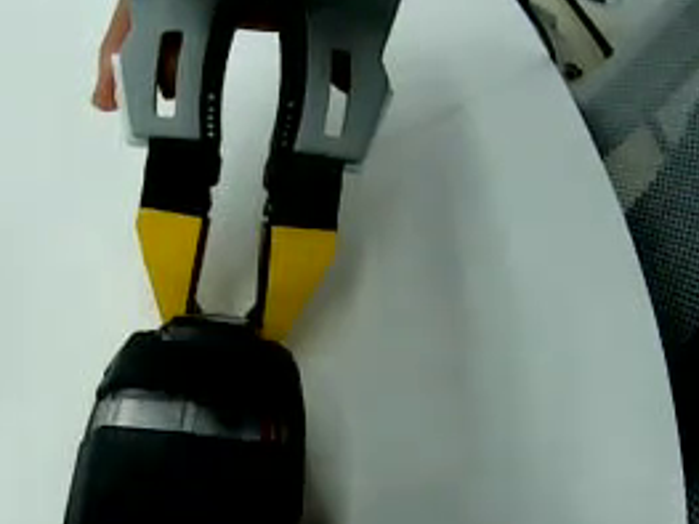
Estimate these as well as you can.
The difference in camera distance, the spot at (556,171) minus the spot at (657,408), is 7.5 centimeters.
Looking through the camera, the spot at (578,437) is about 21.6 centimeters away.
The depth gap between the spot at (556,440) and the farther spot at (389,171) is 6.4 centimeters.
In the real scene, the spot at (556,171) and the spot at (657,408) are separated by 14.1 centimeters, point to point.
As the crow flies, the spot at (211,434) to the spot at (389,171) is 20.4 centimeters.
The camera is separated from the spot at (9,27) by 31.2 centimeters.
